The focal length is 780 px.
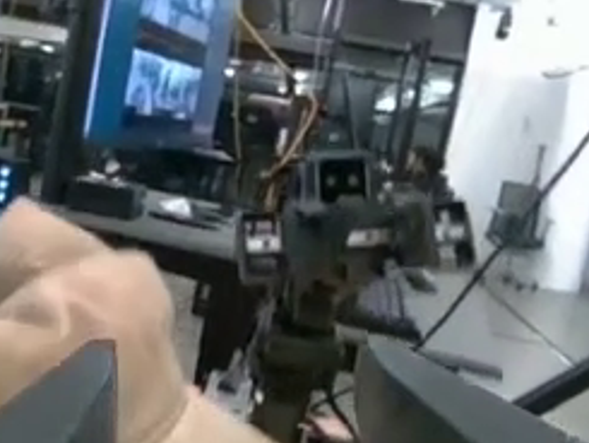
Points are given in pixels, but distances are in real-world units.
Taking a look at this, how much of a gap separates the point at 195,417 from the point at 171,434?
0.053 feet

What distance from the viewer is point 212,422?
0.937 ft

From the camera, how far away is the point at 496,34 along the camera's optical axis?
5.215 meters

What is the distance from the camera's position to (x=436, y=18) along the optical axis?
515.8 centimetres

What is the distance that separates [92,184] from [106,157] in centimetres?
6.4

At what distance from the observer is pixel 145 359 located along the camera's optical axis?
26.7cm

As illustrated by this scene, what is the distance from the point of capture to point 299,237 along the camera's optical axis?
0.612m

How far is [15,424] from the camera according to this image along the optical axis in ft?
0.243

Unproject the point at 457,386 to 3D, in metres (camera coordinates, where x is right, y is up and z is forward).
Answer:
(0.018, -0.018, 0.091)

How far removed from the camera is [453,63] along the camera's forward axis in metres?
5.218

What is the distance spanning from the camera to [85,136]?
1.208 metres

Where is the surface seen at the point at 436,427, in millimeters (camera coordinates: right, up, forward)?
(14, -21, 83)

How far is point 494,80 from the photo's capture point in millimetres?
5250

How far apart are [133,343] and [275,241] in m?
0.367

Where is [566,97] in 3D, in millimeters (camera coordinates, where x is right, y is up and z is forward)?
(1691, 789, 5319)
